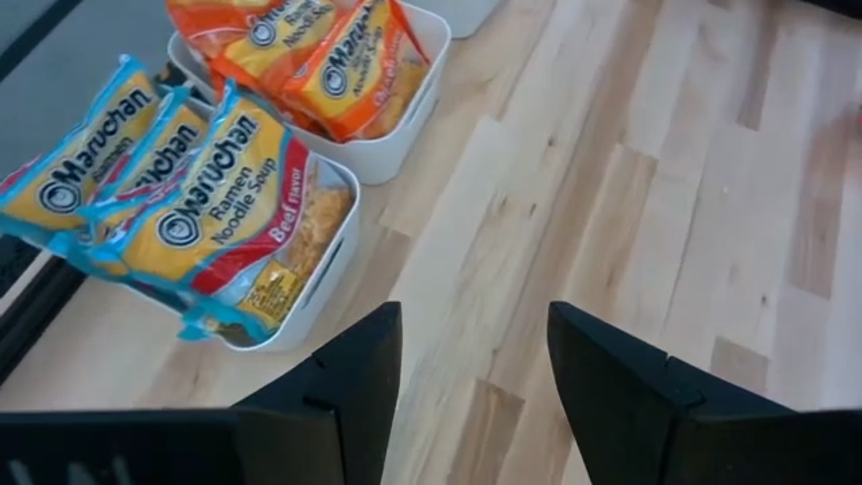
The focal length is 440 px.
Operator: Identify whether the yellow-blue Maruchan beef packet at (51, 183) is left or right of the gripper in the image.
Robot: To grasp the yellow-blue Maruchan beef packet at (51, 183), the jaws have to slide left.
Operator: The gripper needs to line up with the white tray at (372, 156); what side-to-side move does that take?
Robot: Laterally, the white tray at (372, 156) lies away from the gripper tips by 6.0cm to the left.
Operator: How far in front of the tool tip does the white tray at (372, 156) sit along the gripper's pointing direction, ignoring sideways offset?
Robot: Moving straight along its axis, the tool tip reaches the level of the white tray at (372, 156) after 25.0cm.
